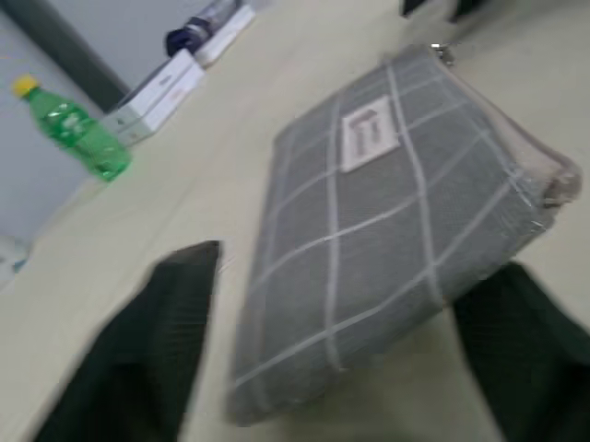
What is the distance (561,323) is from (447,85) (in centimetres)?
10.0

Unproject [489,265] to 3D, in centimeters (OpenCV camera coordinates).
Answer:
(3.8, 0.8, 7.0)

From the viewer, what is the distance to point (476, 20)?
0.233 meters

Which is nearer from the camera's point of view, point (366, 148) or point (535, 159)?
point (535, 159)

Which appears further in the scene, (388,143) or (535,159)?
(388,143)

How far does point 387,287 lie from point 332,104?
15.0cm

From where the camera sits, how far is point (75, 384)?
0.062 metres

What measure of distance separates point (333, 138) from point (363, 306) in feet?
0.348

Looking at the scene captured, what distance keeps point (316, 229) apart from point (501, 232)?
0.064 m

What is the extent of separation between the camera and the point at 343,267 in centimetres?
10.2

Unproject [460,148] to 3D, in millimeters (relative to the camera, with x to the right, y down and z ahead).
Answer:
(46, -21, 100)

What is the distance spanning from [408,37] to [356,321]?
0.260 meters

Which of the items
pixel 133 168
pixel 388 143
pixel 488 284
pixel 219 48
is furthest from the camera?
pixel 219 48

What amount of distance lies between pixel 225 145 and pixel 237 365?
0.887ft

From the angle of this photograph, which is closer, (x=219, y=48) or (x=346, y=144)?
(x=346, y=144)

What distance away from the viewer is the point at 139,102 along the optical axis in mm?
525

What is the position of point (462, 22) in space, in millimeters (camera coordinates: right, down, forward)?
(114, -136, 242)

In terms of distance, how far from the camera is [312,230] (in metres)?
0.127

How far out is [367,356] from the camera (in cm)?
8.0

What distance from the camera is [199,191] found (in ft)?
1.004

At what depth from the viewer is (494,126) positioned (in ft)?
0.317

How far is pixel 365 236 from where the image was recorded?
0.344 feet

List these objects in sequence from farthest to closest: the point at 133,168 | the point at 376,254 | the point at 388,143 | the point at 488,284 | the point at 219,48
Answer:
the point at 219,48 → the point at 133,168 → the point at 388,143 → the point at 376,254 → the point at 488,284
